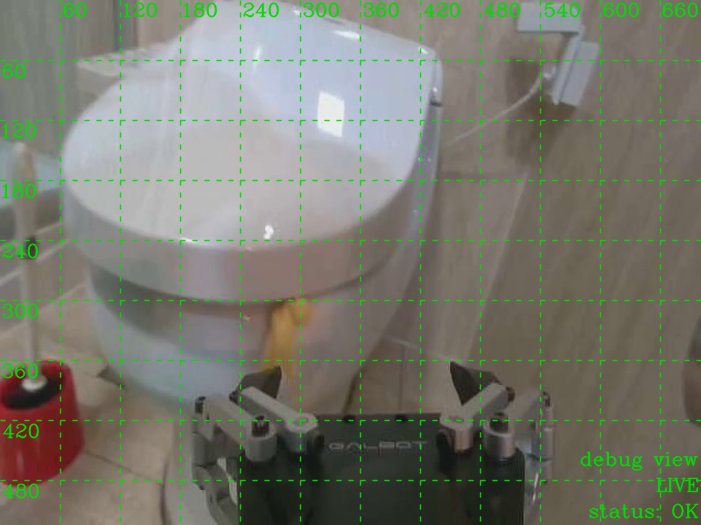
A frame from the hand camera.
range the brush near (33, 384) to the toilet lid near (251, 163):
46.7 centimetres
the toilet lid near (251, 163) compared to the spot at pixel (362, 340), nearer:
the toilet lid near (251, 163)
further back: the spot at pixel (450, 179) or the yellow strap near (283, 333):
the spot at pixel (450, 179)
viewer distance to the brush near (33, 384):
50.9 centimetres
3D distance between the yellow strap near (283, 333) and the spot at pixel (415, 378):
74.4 centimetres
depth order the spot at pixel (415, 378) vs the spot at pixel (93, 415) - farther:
the spot at pixel (415, 378)
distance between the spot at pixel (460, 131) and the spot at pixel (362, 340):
62.4 centimetres
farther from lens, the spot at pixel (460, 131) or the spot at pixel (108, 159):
the spot at pixel (460, 131)
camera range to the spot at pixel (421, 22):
80.3 centimetres
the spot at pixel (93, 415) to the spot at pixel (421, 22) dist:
88.3 centimetres
